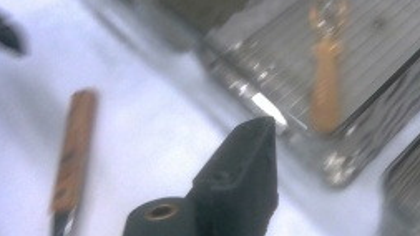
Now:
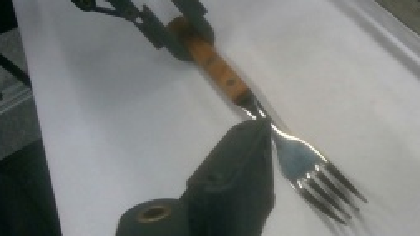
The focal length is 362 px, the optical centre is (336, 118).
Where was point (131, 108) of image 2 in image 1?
out of view
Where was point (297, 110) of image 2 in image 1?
hidden
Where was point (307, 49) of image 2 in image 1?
[159, 148]
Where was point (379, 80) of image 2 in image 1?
hidden
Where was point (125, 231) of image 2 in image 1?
on the gripper
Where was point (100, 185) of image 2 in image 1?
out of view
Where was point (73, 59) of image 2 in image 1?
out of view
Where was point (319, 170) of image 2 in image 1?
out of view
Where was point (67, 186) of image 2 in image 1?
out of view
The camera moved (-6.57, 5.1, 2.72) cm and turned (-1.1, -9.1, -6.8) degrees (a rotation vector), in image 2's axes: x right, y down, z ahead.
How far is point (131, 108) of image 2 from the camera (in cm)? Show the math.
Match in image 1: out of view, so can't triangulate
Depth ~ 23.9 cm
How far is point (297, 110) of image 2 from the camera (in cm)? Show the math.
Match in image 1: hidden, so can't triangulate
Depth ~ 22.1 cm
